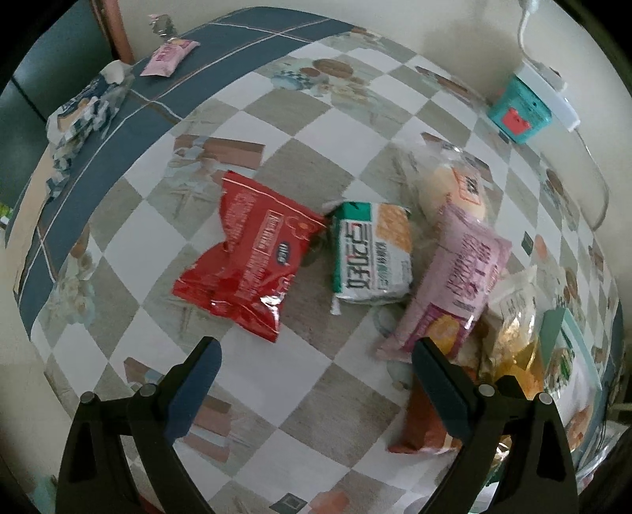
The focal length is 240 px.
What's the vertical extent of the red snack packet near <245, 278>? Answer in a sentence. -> It stands 4 centimeters high.
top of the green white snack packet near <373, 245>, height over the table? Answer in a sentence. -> It reaches 3 centimeters.
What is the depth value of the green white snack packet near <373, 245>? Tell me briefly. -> About 14 centimeters from the camera.
